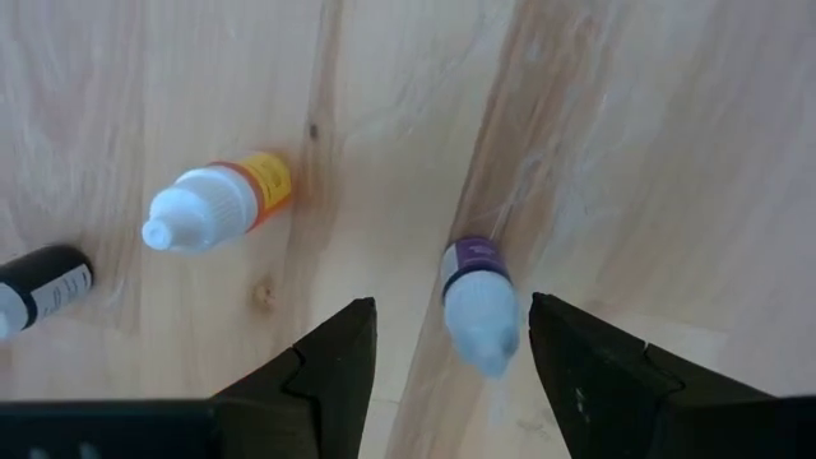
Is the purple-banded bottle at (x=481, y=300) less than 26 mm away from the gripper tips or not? Yep.
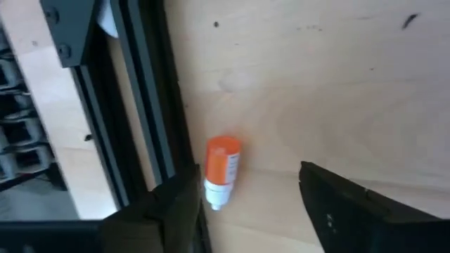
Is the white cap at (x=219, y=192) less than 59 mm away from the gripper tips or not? Yep.
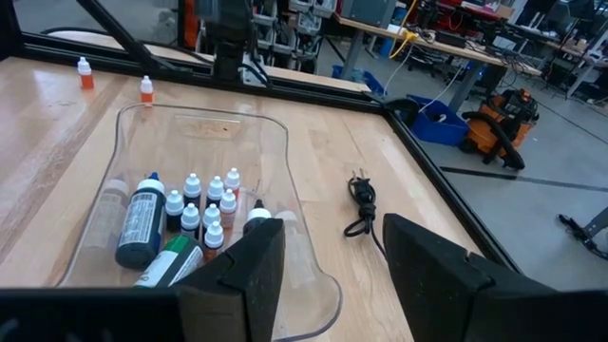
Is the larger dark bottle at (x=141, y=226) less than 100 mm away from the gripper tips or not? Nope.
